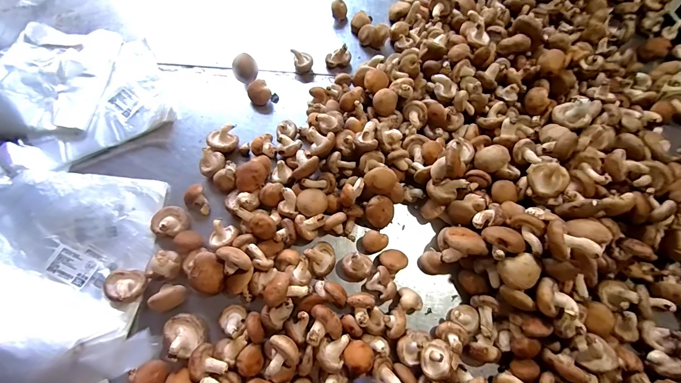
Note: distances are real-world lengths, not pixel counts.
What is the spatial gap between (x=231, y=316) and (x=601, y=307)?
49.5 cm

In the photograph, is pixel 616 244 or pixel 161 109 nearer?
pixel 616 244

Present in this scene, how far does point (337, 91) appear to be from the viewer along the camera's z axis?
1.822 feet

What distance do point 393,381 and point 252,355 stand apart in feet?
0.586

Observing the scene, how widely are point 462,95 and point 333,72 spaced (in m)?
0.252

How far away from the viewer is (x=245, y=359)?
382mm

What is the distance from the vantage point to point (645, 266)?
1.559ft

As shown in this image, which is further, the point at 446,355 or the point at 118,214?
the point at 118,214

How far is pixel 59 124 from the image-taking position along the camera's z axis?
0.508m

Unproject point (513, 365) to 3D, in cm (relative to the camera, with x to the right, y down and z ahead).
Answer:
(23.2, 23.4, 41.3)

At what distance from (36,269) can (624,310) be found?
833mm

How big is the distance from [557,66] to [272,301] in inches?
23.62

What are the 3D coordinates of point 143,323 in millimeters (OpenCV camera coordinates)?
(-278, 185, 425)

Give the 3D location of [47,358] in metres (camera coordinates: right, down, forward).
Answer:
(-0.351, 0.200, 0.360)

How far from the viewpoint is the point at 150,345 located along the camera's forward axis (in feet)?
1.329

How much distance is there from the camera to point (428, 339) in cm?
41.7

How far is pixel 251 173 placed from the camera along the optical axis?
46.4 centimetres

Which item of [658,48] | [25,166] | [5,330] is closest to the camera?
[5,330]

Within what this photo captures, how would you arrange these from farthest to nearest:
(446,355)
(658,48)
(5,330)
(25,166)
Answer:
1. (658,48)
2. (25,166)
3. (5,330)
4. (446,355)

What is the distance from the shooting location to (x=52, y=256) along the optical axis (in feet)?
1.393

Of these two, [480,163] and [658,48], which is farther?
[658,48]

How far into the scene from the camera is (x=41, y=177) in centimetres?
46.7

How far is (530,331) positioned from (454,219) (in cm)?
16.8
